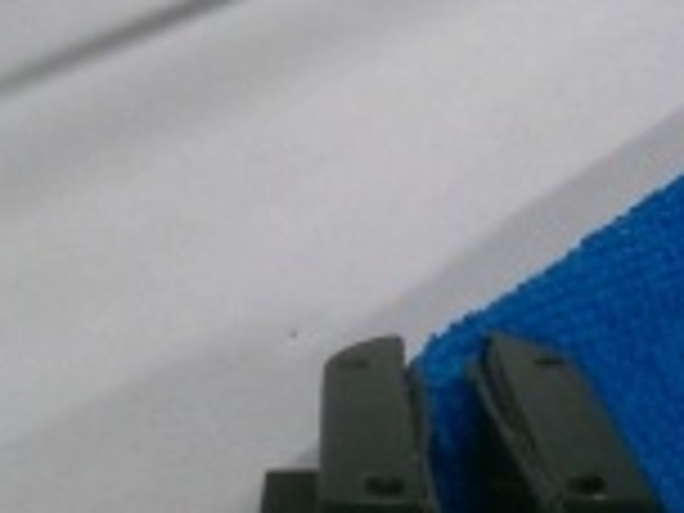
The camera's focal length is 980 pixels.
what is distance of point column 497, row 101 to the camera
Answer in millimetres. 146 mm.
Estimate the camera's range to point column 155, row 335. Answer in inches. 4.6 in.
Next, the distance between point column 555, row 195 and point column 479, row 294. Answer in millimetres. 21 mm.
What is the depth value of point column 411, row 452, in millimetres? 77 mm.
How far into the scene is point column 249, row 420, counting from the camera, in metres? 0.113 m.
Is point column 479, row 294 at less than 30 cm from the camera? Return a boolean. True
